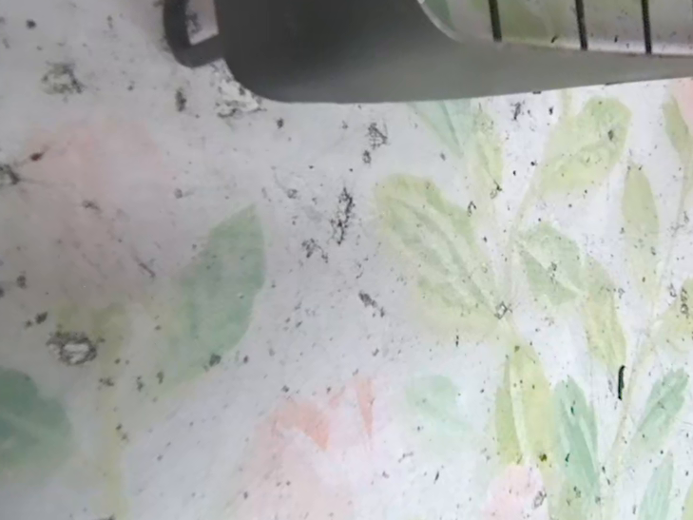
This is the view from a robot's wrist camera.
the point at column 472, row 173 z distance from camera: 18.2 centimeters.
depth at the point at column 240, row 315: 14.6 centimeters.
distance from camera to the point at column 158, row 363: 13.7 centimeters.
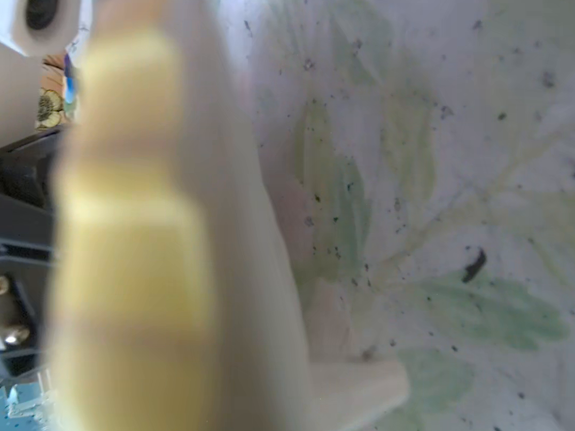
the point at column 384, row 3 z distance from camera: 11.9 centimeters.
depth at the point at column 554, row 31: 8.3 centimeters.
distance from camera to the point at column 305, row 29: 14.9 centimeters.
